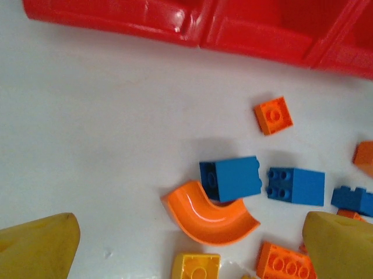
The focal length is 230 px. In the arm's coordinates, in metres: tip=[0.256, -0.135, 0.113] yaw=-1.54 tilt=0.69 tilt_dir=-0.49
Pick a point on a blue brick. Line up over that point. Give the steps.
Blue brick: pixel (230, 177)
Spot straight below the gripper: (144, 198)
Gap right in the picture ~ 0.061 m
Gap up in the picture ~ 0.016 m
Picture right, in the arm's axes = (cos(yaw), sin(yaw)) = (cos(-1.54), sin(-1.54)) = (0.031, -1.000)
Picture up, in the arm's axes = (-sin(yaw), cos(yaw)) = (1.000, 0.031)
Move = gap right * picture right + gap up * picture up = 0.061 * (0.031, -1.000) + 0.016 * (1.000, 0.031) = (0.018, -0.061) m
New position = tip + move = (0.256, -0.135) + (0.018, -0.061) = (0.274, -0.196) m
Distance to move = sqrt(0.018**2 + (-0.061)**2) = 0.064 m
Lined up to begin with (within 0.02 m)? 0.064 >= 0.02, so no
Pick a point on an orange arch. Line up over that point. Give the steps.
Orange arch: pixel (207, 218)
Spot straight below the gripper: (144, 198)
Gap right in the picture ~ 0.050 m
Gap up in the picture ~ -0.017 m
Picture right, in the arm's axes = (cos(yaw), sin(yaw)) = (cos(-1.54), sin(-1.54)) = (0.031, -1.000)
Picture up, in the arm's axes = (-sin(yaw), cos(yaw)) = (1.000, 0.031)
Move = gap right * picture right + gap up * picture up = 0.050 * (0.031, -1.000) + (-0.017) * (1.000, 0.031) = (-0.015, -0.051) m
New position = tip + move = (0.256, -0.135) + (-0.015, -0.051) = (0.241, -0.186) m
Distance to move = sqrt((-0.015)**2 + (-0.051)**2) = 0.053 m
Lined up to begin with (within 0.02 m)? 0.053 >= 0.02, so no
